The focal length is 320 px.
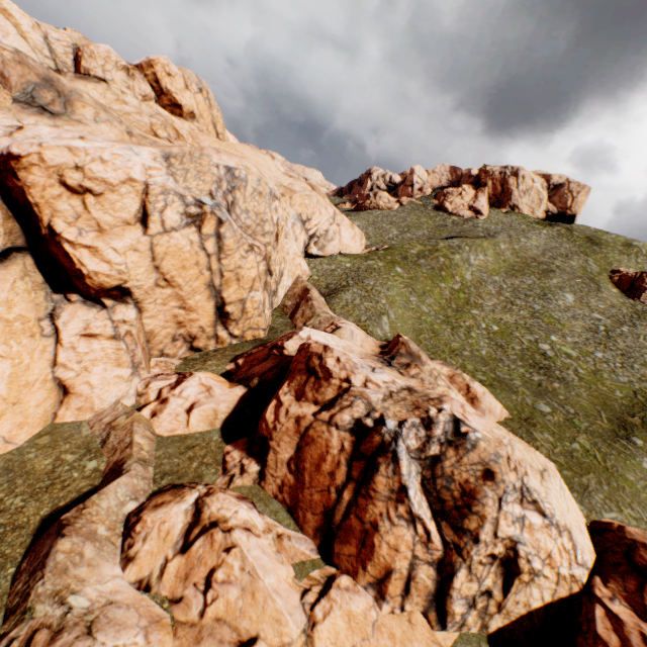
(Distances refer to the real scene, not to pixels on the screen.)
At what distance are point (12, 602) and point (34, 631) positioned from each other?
1710mm

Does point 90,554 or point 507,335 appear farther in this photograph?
point 507,335

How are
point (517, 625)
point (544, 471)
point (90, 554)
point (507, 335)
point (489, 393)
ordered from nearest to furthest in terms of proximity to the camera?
point (90, 554) → point (517, 625) → point (544, 471) → point (489, 393) → point (507, 335)

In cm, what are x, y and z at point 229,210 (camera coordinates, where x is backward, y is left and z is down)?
(-2573, 744, -897)

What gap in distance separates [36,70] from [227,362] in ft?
87.4

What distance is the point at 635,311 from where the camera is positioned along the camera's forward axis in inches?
1948

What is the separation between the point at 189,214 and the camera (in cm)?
2247

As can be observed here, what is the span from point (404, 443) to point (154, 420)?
1465 centimetres

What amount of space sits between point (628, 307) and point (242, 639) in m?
65.2

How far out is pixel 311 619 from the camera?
12.0 metres

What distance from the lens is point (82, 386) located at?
19375 mm

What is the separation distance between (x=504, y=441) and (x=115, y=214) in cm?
2582

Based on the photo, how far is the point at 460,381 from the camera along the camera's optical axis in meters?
27.4

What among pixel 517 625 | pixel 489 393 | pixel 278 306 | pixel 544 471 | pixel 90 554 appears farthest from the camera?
pixel 278 306

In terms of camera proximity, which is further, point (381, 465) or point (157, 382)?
point (157, 382)

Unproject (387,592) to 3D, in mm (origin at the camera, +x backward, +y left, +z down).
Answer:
(-12930, -2566, 10768)

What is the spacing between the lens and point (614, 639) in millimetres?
11469

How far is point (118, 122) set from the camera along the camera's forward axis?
1061 inches

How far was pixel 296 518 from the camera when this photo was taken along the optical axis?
15.8 m

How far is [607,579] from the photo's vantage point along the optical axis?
13.6 metres

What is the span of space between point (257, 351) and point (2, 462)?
50.6 ft

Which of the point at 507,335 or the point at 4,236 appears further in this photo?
the point at 507,335

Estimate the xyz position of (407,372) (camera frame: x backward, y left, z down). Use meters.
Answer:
(-26.03, -6.79, 3.95)
